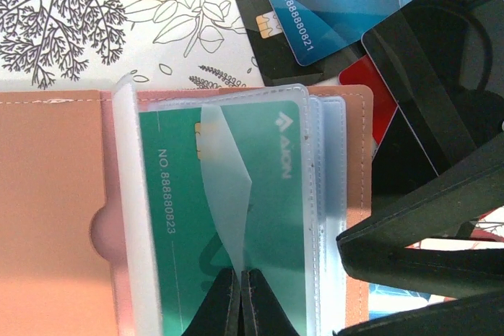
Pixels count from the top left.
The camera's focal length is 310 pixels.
The gripper's remaining advance to be level with the black card at 282,71 is 5.3 centimetres.
The left/right displacement of the black card at 282,71 relative to the tool tip is 1.5 centimetres right.
The left-right offset of the teal card at 193,258 with respect to the end effector is 1.5 centimetres left.
The in-plane displacement between the gripper axis and the red card at 361,74 amounts to 4.6 centimetres right and 5.5 centimetres up.
The approach-axis offset between the TCP and the teal card at 193,258 is 0.6 centimetres.
